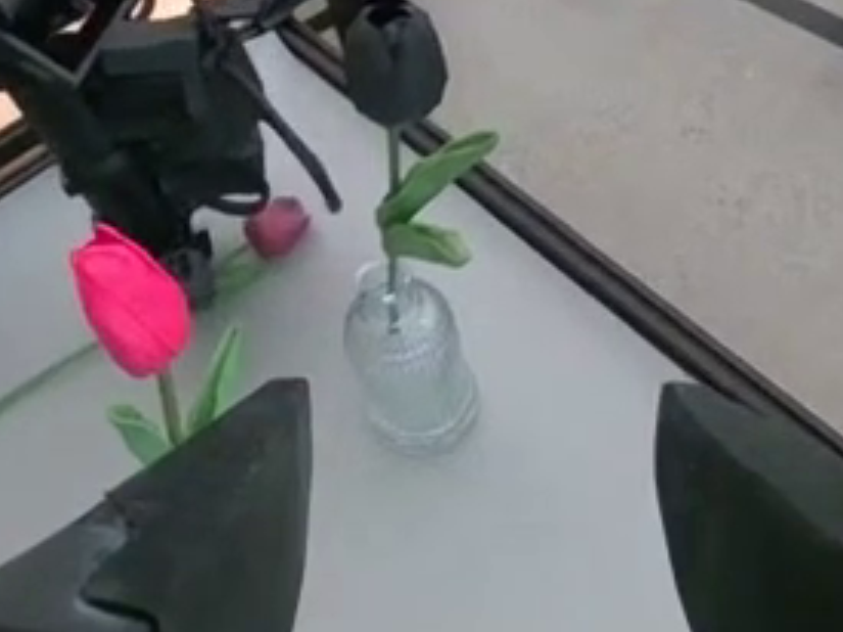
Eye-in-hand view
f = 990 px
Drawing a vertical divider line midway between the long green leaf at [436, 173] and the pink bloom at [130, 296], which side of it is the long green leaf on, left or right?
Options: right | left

right

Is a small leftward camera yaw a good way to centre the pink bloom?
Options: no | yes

yes

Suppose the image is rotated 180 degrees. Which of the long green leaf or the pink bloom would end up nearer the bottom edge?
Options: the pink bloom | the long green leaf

the long green leaf

